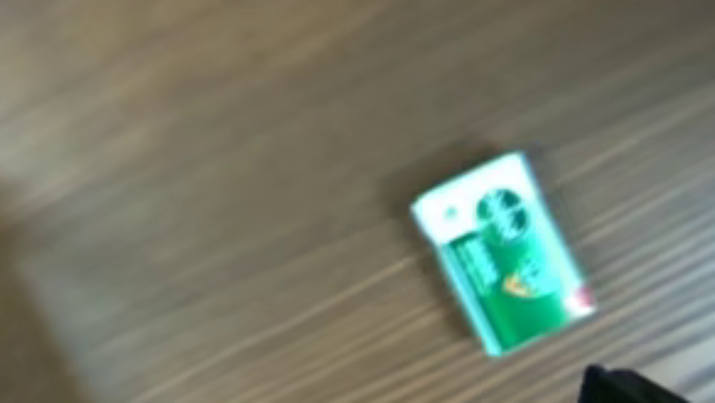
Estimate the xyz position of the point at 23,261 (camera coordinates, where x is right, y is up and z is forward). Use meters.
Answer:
(-0.188, -0.035, 0.432)

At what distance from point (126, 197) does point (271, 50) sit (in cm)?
11.4

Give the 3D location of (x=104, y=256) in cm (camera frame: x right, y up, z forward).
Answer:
(-14.1, -3.1, 43.3)

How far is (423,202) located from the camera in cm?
41.6

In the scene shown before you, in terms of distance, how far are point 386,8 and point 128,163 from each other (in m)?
0.165

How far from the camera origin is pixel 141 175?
43.1 cm

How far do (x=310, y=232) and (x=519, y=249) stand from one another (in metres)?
0.107

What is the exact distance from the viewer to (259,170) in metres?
0.433

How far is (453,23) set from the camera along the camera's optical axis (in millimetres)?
431

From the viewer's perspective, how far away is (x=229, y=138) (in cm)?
43.1

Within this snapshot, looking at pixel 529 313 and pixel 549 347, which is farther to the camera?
pixel 549 347

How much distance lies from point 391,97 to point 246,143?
0.082 m

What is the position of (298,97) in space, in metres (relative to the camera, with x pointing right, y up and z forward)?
(-0.033, 0.057, 0.431)

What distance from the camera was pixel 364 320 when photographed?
0.442m

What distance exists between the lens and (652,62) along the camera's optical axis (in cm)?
43.7

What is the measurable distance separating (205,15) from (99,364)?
202mm

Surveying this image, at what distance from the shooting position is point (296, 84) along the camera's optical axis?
0.430m

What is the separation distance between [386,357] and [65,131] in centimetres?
21.5

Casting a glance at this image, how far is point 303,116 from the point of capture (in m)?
0.432
